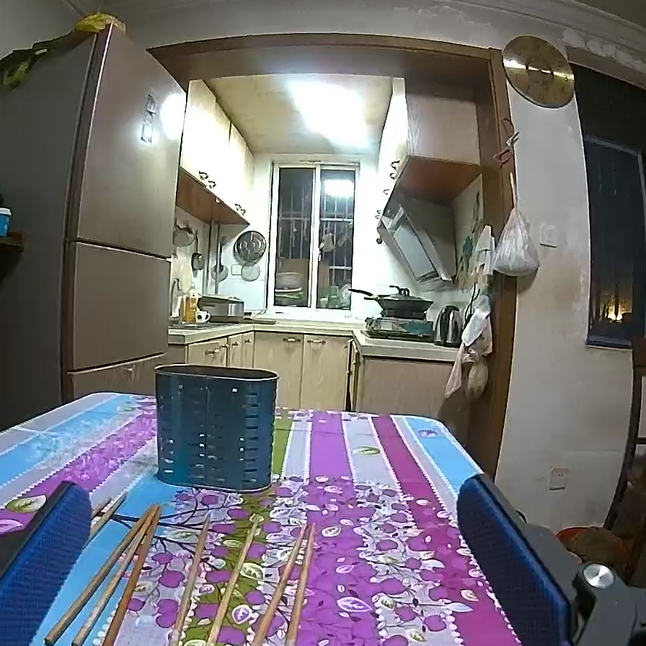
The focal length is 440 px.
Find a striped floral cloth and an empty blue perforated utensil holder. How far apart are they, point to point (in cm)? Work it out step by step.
Striped floral cloth: pixel (417, 533), depth ≈ 41.9 cm
Empty blue perforated utensil holder: pixel (215, 428), depth ≈ 50.8 cm
Offset in the image plane ≈ 23.8 cm
Depth offset = 50.8 − 41.9 = 8.9 cm
Straight-line distance = √(offset in the image plane² + depth offset²) = √(23.8² + 8.9²) = 25.4 cm
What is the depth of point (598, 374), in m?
1.481
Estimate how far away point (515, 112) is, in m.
1.404
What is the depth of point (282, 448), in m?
0.685
